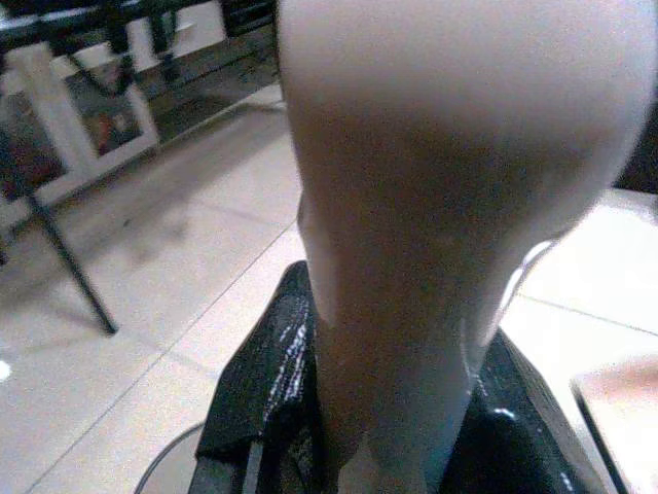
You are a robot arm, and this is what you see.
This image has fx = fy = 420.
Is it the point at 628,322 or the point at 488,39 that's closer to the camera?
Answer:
The point at 488,39.
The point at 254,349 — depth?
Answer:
6.3 cm.
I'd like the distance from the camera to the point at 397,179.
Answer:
5.3 cm.
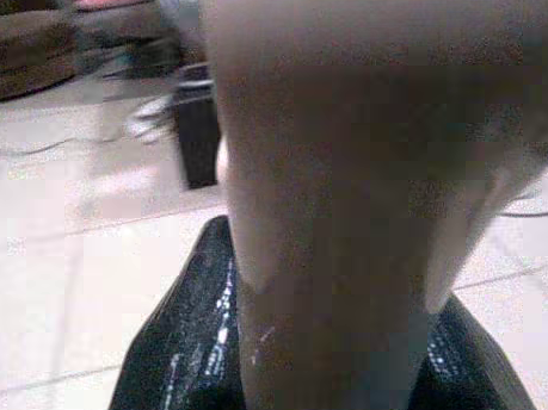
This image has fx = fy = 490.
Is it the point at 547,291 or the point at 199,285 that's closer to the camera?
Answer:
The point at 199,285.
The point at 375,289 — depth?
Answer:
6.1 cm.
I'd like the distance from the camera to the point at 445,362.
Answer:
6.1 cm.
